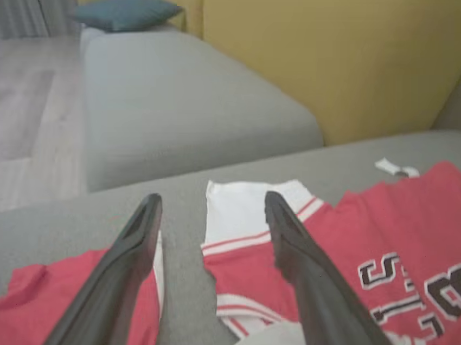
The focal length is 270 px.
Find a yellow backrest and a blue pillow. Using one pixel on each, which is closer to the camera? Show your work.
Yellow backrest: at (341, 52), depth ≈ 61.5 cm
Blue pillow: at (125, 11), depth ≈ 133.2 cm
Depths: 61.5 < 133.2
Answer: yellow backrest
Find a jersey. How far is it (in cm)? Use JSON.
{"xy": [406, 232], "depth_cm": 29.2}
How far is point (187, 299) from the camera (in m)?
0.238
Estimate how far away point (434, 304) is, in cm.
23.5
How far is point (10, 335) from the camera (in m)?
0.191
